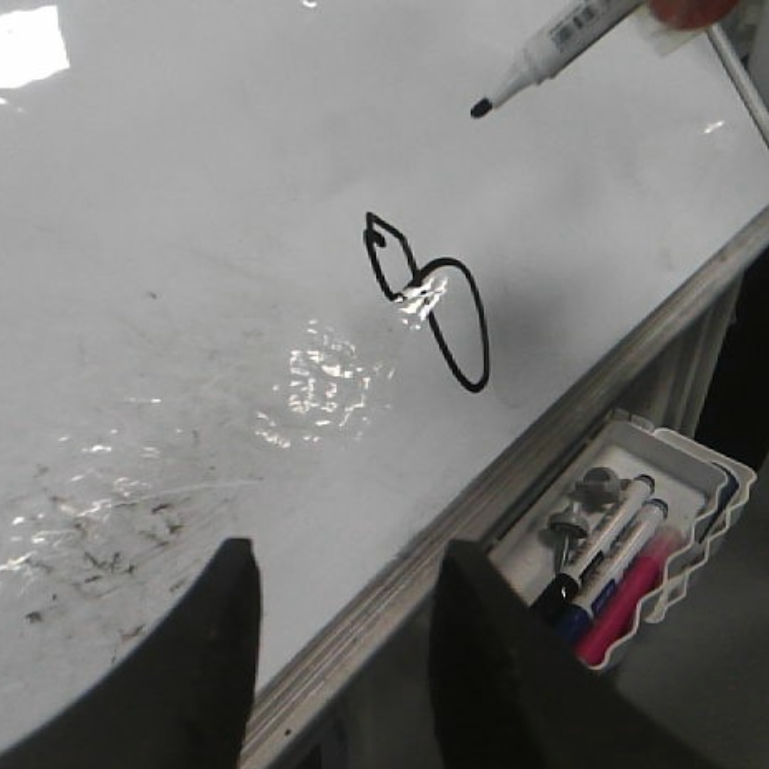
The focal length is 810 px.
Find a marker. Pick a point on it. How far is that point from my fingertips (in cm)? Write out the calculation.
Where the fingertips would meet: at (347, 596), depth ≈ 11.6 cm
Marker: at (569, 33), depth ≈ 25.6 cm
Ahead = object depth − fingertip depth = 25.6 − 11.6 = 14.0 cm
Right of the fingertips ≈ 6.8 cm
Down from the fingertips ≈ -13.6 cm
Straight-line distance = √(ahead² + right² + down²) = √(14.0² + 6.8² + (-13.6)²) = 20.7 cm
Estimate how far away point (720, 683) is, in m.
1.192
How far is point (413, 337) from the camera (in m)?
0.328
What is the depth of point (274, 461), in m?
0.278
